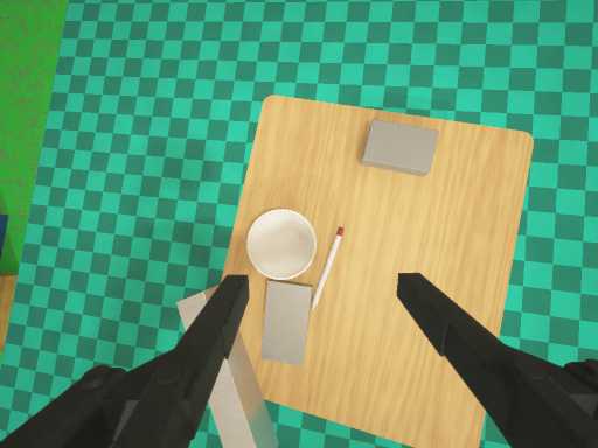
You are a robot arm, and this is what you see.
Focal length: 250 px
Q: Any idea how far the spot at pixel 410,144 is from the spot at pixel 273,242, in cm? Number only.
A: 22.0
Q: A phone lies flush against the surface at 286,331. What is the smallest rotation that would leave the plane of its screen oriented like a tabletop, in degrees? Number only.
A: 11
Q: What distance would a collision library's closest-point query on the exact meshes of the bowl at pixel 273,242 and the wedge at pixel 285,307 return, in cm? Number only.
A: 0.6
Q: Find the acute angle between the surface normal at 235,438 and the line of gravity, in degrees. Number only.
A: 0
